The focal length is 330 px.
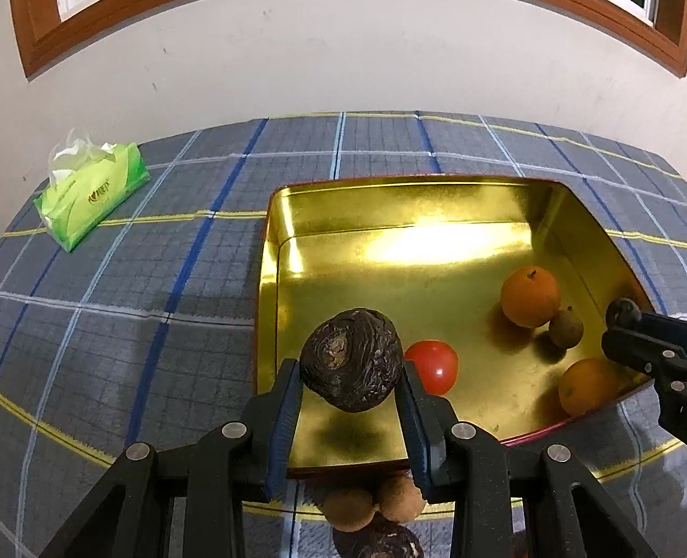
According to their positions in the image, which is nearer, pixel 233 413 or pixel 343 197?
pixel 233 413

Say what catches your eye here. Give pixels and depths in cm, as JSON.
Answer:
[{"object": "dark wrinkled fruit", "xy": [352, 360], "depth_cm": 10.9}, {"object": "small brown fruit", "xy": [566, 328], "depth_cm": 16.8}, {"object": "red tomato", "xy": [433, 366], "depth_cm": 15.3}, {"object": "smooth dark fruit", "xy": [621, 310], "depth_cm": 13.2}, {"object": "gold metal tray", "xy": [398, 208], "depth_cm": 23.8}, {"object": "green tissue pack", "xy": [90, 195], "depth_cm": 26.0}]

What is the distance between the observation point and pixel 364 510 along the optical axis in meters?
0.115

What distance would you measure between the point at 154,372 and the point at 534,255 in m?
0.293

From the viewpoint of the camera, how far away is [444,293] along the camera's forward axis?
8.42 inches

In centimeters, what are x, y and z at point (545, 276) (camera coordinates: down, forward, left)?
(-0.2, 17.6, -12.6)

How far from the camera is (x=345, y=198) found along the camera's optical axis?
0.744 ft

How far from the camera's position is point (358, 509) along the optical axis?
0.115 meters

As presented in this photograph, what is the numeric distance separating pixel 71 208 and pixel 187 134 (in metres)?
0.223

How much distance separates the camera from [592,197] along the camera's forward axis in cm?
29.5

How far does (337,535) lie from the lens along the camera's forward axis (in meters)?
0.122

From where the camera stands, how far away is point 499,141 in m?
0.369

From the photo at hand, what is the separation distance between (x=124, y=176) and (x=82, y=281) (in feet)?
0.436

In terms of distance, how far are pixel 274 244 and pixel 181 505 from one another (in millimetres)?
172

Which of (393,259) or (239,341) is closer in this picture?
(239,341)

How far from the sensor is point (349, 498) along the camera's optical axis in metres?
0.118

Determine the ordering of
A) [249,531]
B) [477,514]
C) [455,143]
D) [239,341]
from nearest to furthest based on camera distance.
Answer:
[477,514] → [249,531] → [239,341] → [455,143]

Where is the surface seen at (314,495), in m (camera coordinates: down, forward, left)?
(0.107, 0.137, 0.015)
